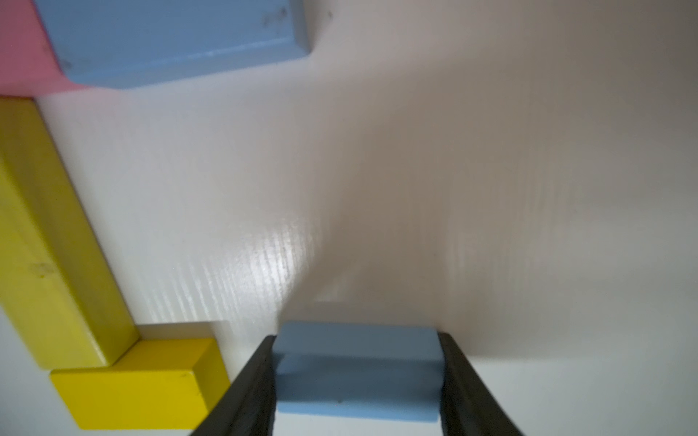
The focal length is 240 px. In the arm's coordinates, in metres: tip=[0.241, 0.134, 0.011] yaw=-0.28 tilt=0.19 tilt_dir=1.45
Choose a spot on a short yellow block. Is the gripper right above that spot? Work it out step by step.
Short yellow block: pixel (139, 380)
Going straight down, the gripper lands at: (350, 355)
Offset right in the image ≈ -0.082 m
Offset up in the image ≈ -0.009 m
Image right, in the arm's axes = (cos(yaw), sin(yaw)) = (cos(-0.28), sin(-0.28)) = (0.961, -0.276)
Image up, in the arm's axes = (-sin(yaw), cos(yaw)) = (0.276, 0.961)
Move = offset right × image right + offset up × image up = -0.082 × (0.961, -0.276) + (-0.009) × (0.276, 0.961) = (-0.081, 0.014) m
New position = tip + move = (0.241, 0.134) + (-0.081, 0.014) = (0.160, 0.148) m
Length of the move = √((-0.081)² + 0.014²) = 0.082 m
Lined up (within 0.02 m)? 0.082 ≥ 0.02, so no
